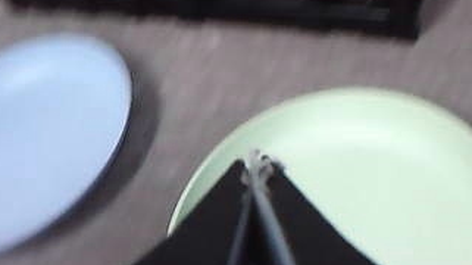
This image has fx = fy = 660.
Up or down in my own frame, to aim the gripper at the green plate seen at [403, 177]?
down
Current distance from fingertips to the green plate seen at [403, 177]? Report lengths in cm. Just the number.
29.0
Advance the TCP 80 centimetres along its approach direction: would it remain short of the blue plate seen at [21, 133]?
No
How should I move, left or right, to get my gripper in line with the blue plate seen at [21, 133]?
left
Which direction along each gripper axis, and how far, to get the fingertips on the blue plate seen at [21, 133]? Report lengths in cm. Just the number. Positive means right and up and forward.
(-18.8, -18.2, 35.1)
